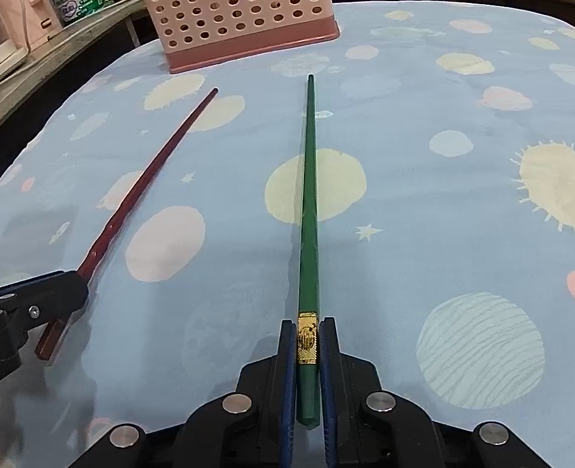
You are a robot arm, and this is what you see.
(1) Checking: how far is point <282, 291> from my camera right now?
Solution: 14.8 cm.
(2) closer to camera: point <231, 335> or point <324, 142>?
Solution: Point <231, 335>.
(3) At what distance from the camera does point <520, 465> appear?
Solution: 4.8 cm.
(4) What distance separates point <555, 389> from the camera?
Solution: 9.4 cm.
